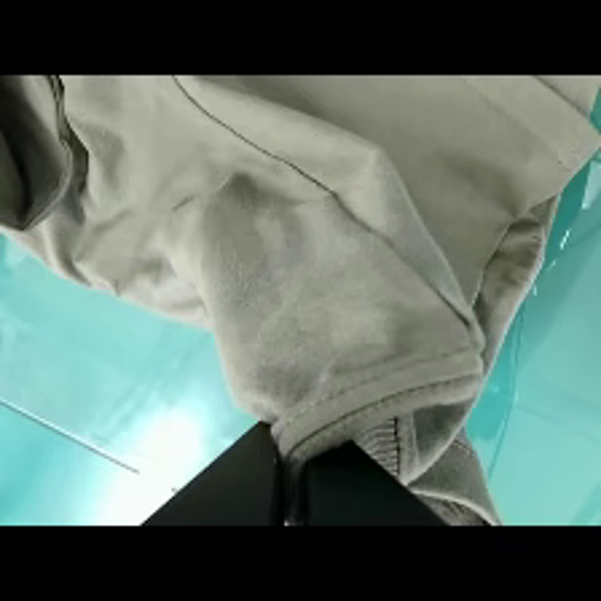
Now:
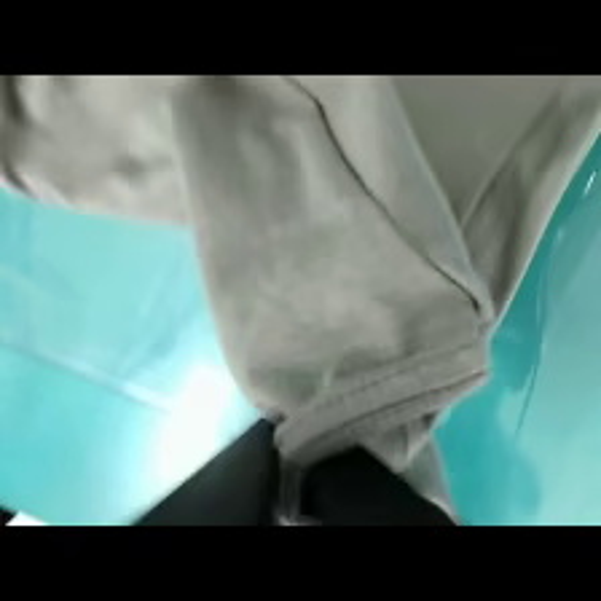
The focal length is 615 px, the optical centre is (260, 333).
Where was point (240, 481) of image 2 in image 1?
on the gripper
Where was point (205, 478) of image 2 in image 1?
on the gripper
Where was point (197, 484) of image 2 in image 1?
on the gripper
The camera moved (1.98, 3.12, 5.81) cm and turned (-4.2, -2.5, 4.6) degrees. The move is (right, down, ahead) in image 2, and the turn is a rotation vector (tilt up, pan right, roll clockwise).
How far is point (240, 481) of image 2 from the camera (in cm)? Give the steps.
Match in image 1: it moves with the camera, so can't triangulate
Depth by eye ≈ 12.1 cm
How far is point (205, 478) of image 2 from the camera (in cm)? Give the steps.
Match in image 1: it moves with the camera, so can't triangulate
Depth by eye ≈ 12.2 cm
